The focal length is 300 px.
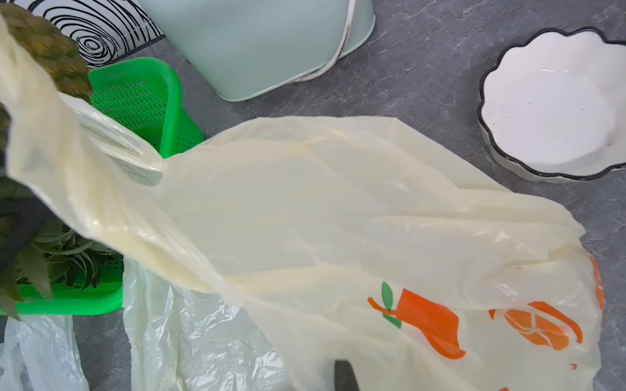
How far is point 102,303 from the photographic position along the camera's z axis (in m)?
0.29

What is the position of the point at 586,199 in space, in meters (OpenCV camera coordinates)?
(0.256, 0.003, 0.260)

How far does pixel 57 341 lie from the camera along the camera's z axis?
0.35 metres

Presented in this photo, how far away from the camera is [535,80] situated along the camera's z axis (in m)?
0.29

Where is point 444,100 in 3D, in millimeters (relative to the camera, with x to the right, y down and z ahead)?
(151, -101, 333)

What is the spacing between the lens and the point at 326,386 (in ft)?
0.26

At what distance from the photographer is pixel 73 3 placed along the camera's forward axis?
505 millimetres

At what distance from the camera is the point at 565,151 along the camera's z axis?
0.883 ft

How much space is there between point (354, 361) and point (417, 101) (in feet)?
0.99

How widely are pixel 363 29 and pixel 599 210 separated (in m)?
0.30

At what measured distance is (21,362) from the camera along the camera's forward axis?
1.225ft

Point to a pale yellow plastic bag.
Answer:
(331, 199)

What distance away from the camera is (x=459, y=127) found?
1.046 ft

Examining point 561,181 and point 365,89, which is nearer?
point 561,181

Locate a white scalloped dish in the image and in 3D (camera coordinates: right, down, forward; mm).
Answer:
[571,102], at (255, -86, 278)

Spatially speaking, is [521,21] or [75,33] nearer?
[521,21]

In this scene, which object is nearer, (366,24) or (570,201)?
(570,201)

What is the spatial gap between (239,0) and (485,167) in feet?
0.94

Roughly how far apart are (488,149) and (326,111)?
0.19 metres
